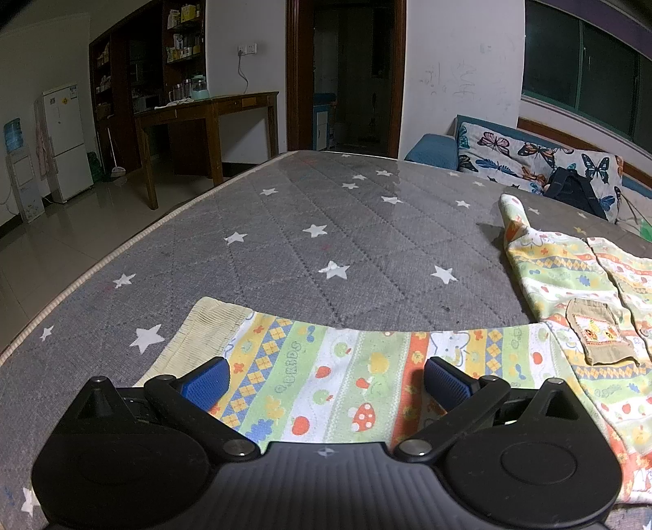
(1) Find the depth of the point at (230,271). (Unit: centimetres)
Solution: Roughly 23.9 cm from the viewpoint.
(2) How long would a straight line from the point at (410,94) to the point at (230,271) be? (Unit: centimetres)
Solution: Approximately 199.7 cm.
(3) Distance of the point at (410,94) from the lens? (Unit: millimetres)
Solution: Somewhere near 1665 mm.
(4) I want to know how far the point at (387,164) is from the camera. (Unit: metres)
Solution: Roughly 0.516 m.
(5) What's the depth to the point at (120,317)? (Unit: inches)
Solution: Roughly 7.5 in from the viewpoint.
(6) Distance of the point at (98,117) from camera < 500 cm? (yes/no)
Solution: yes
